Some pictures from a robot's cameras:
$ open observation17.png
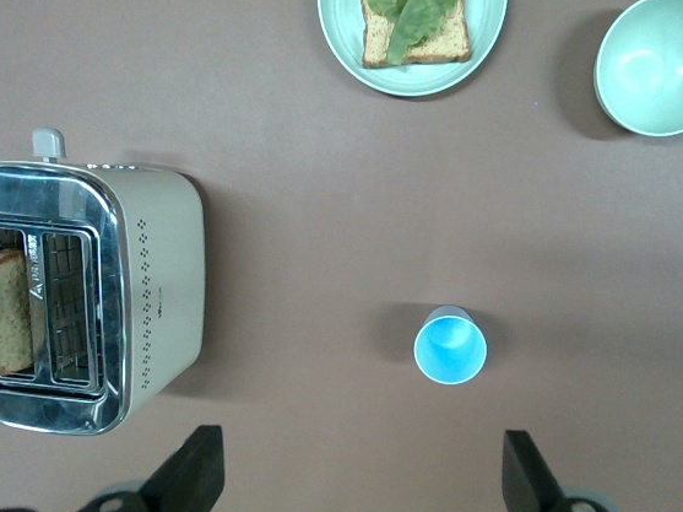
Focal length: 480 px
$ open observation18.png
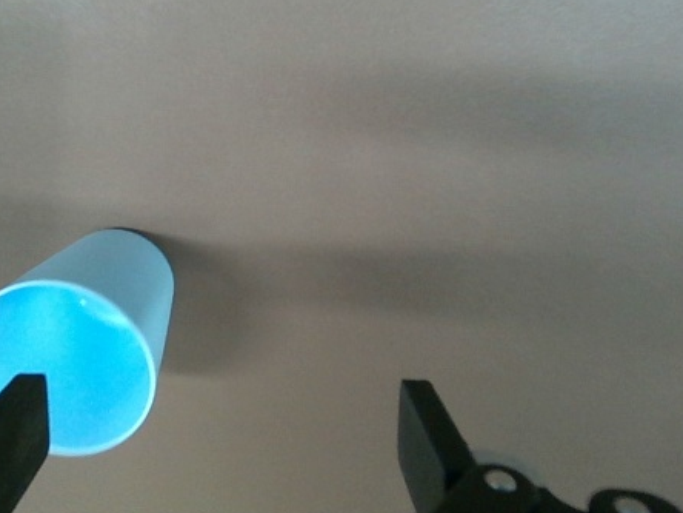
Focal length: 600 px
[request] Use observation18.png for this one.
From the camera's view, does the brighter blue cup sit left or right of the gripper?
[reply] left
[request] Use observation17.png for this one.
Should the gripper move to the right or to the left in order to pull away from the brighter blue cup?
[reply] left
